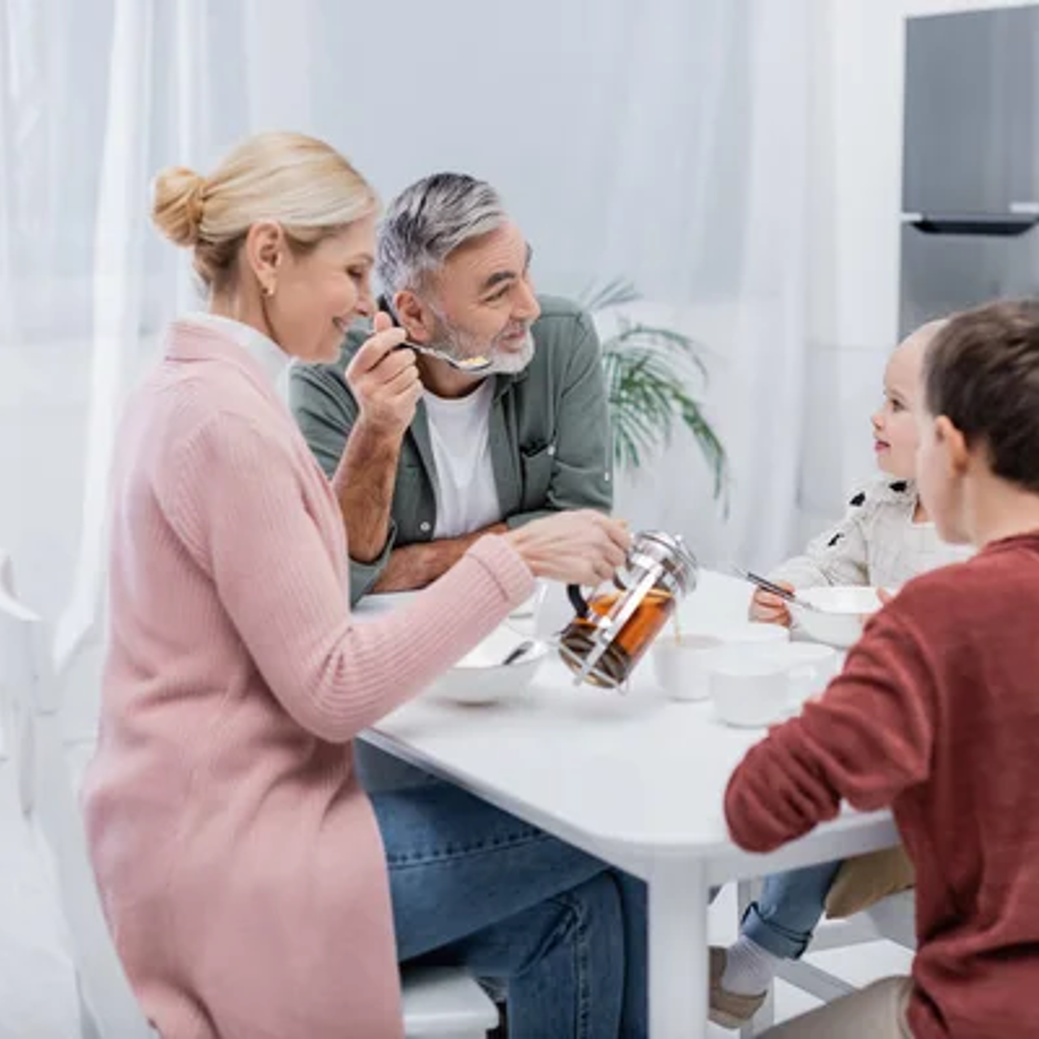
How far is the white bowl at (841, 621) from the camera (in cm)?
210.4
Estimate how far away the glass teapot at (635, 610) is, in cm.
188.0
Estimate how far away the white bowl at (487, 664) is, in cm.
190.9
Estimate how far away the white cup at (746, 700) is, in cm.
182.8
